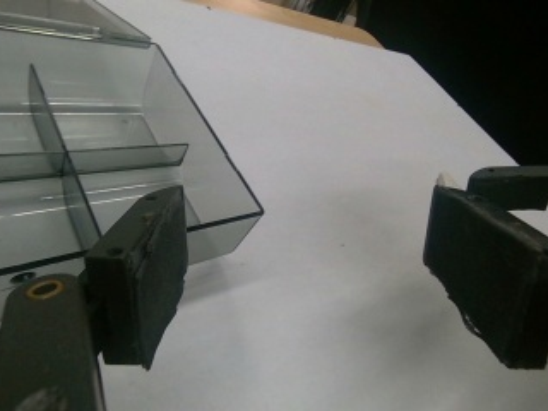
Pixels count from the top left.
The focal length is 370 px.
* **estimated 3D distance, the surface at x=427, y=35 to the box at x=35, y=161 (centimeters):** 128
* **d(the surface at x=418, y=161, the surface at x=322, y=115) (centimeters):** 12
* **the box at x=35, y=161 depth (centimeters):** 15
